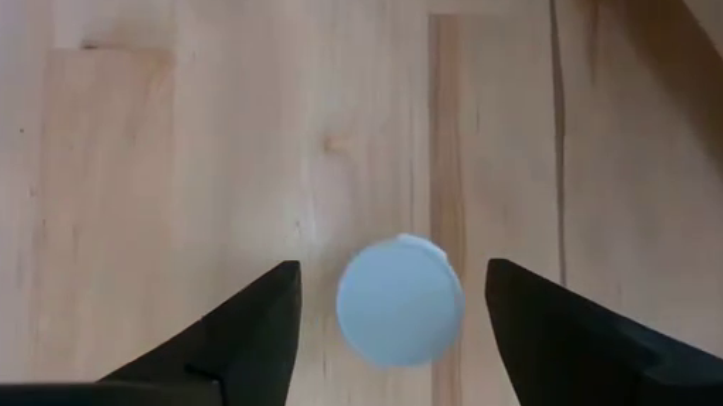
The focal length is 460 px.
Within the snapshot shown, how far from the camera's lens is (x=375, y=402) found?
14.7 centimetres

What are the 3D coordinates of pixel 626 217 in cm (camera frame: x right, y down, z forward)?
(8.9, 0.5, 15.3)

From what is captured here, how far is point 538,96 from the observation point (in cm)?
15.6

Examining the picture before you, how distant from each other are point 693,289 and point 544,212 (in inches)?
2.19

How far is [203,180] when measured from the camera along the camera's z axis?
0.153 meters

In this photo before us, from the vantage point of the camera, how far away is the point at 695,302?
0.150 metres

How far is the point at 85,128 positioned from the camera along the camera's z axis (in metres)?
0.154

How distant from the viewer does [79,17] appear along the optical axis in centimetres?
15.7

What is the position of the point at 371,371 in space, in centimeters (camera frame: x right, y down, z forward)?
(0.3, 5.4, 14.7)

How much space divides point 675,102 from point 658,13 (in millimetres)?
32

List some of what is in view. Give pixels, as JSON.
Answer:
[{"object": "pale blue-white capped bottle", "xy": [401, 303]}]

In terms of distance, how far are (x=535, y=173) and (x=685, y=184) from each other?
0.051 m

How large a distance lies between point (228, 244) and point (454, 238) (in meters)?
0.075

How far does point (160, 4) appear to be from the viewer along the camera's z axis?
15.8cm

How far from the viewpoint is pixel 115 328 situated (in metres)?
0.148
